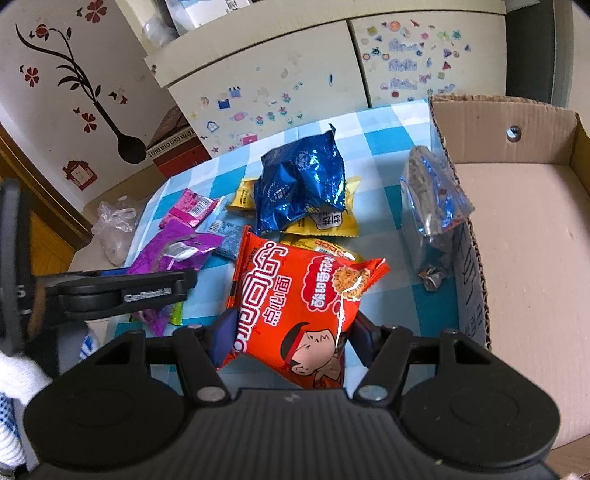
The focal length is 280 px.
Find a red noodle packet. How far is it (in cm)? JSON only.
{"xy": [298, 306], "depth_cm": 12.6}
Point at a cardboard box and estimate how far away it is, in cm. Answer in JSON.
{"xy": [516, 229], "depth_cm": 17.2}
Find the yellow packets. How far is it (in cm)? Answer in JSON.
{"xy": [324, 221], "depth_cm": 24.1}
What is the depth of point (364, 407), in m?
0.052
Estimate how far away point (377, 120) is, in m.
0.332
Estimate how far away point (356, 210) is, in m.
0.254
